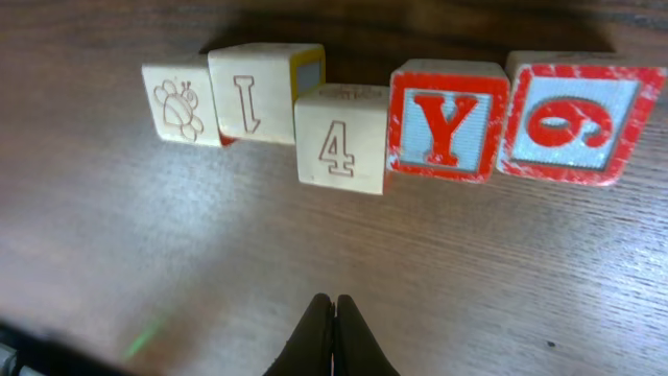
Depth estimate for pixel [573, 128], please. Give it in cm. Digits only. 8.3
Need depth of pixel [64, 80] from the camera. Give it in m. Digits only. 0.182
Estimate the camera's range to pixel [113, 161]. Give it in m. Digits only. 0.198
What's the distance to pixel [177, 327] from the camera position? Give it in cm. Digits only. 25.5
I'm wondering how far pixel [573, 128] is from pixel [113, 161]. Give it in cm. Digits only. 22.0
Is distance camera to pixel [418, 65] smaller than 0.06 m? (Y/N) N
